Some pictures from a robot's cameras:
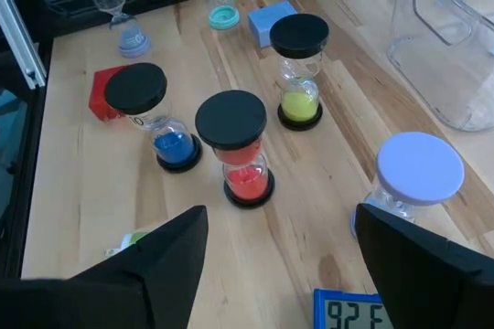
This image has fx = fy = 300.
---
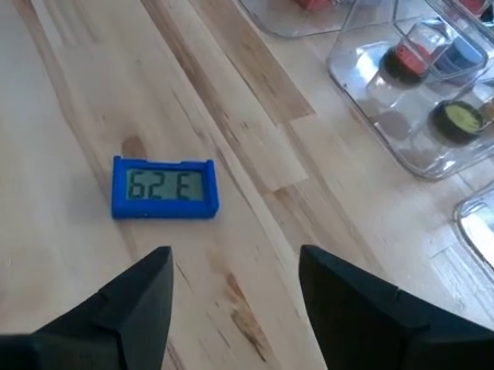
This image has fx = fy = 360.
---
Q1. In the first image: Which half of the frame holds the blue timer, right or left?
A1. Right

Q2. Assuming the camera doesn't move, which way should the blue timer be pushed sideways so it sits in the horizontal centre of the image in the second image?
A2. Right

